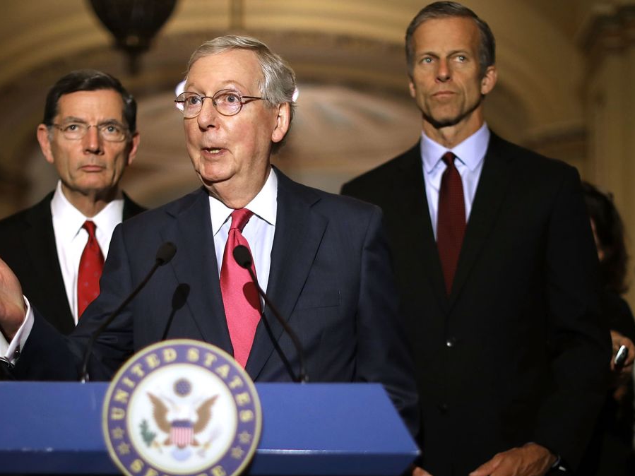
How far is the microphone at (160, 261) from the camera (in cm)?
184.3
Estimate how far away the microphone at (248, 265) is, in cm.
182.0
